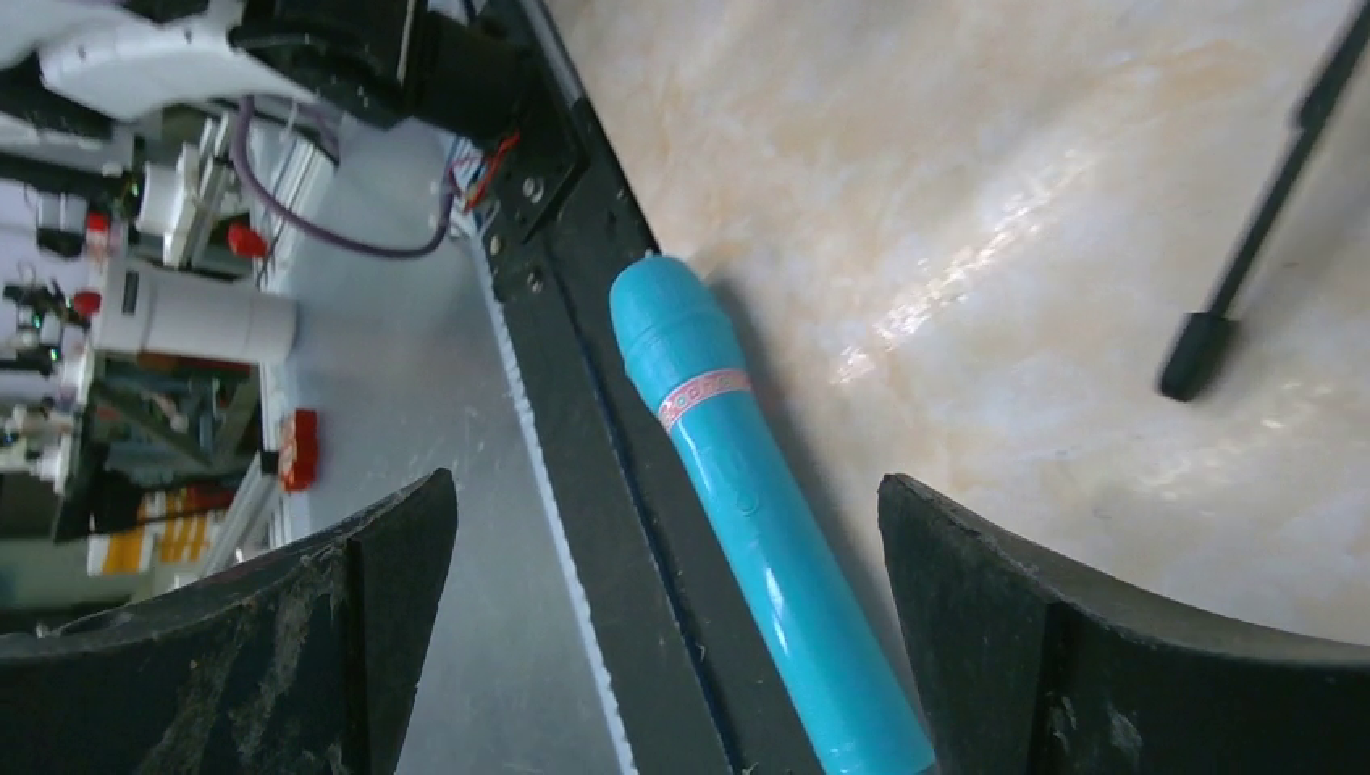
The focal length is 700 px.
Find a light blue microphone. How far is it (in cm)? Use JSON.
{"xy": [672, 326], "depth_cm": 26.0}
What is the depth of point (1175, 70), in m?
0.184
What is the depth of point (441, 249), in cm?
49.7
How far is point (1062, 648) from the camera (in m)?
0.078
